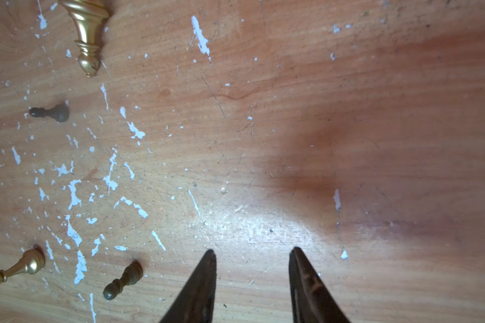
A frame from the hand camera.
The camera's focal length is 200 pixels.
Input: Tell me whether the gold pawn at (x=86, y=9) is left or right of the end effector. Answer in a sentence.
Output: Compared with the jaws, the gold pawn at (x=86, y=9) is off to the left.
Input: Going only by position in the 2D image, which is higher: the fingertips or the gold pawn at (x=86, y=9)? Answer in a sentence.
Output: The gold pawn at (x=86, y=9) is higher in the 2D image.
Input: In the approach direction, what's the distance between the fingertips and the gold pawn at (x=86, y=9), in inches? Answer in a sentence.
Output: The along-axis distance from the fingertips to the gold pawn at (x=86, y=9) works out to 4.3 in.
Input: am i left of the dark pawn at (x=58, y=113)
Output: no
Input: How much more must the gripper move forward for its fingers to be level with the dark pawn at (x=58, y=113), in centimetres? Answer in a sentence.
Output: Projected onto the approach axis, the distance from the fingertips to the dark pawn at (x=58, y=113) comes to 11.5 cm.
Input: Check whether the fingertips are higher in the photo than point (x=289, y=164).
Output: No.
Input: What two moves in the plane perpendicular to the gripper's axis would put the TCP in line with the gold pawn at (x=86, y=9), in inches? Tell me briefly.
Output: Shift 4.9 in to the left and 4.2 in up.
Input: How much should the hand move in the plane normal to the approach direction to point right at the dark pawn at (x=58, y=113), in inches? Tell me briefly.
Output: Shift 7.3 in to the left and 1.2 in up.
